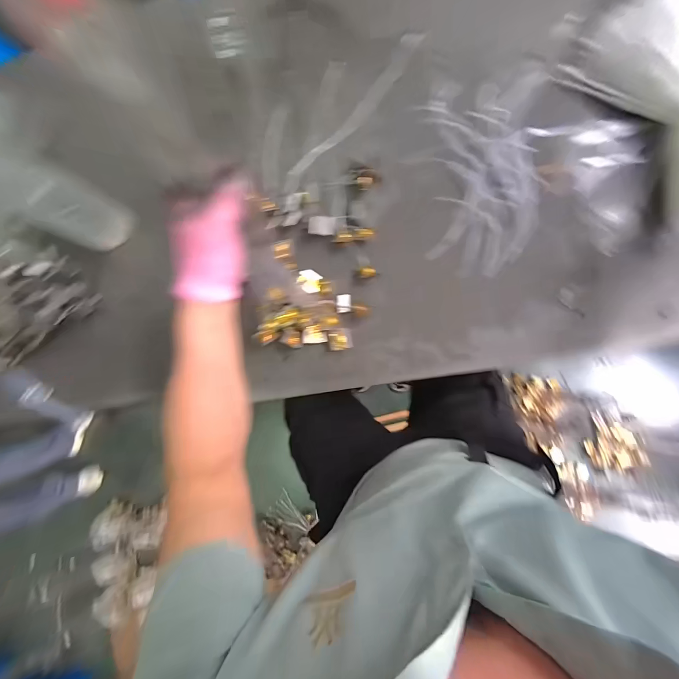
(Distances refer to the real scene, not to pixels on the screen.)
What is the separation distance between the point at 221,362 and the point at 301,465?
1.192ft

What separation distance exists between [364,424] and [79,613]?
5.289ft

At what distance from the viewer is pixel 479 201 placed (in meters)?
0.511

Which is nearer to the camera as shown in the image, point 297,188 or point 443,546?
point 443,546

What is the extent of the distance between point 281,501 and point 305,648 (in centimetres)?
119.3

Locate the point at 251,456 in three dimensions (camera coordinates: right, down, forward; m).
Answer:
(-0.373, 0.494, 1.236)

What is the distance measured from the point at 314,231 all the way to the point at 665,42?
603 mm

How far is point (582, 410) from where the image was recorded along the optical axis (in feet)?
3.542

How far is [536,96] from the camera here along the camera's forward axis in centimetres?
51.9

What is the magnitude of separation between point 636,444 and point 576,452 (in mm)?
181

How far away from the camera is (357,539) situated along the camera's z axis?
0.847 ft

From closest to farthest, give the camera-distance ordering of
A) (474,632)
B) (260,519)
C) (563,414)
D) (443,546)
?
(474,632)
(443,546)
(563,414)
(260,519)

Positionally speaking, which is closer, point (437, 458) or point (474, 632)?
point (474, 632)

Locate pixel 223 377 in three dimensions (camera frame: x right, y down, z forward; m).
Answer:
(-0.124, 0.040, 0.311)

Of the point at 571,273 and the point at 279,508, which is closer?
the point at 571,273

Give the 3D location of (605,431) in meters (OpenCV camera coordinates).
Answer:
(0.965, 0.334, 1.058)

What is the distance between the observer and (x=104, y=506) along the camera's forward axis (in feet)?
4.657

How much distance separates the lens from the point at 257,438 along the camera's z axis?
126.4cm

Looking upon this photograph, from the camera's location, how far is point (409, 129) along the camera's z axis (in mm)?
599

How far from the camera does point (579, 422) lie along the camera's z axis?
3.531ft

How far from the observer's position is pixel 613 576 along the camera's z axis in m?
0.185

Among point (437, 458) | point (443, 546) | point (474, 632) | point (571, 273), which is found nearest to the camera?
point (474, 632)

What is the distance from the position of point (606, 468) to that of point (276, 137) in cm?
144.8
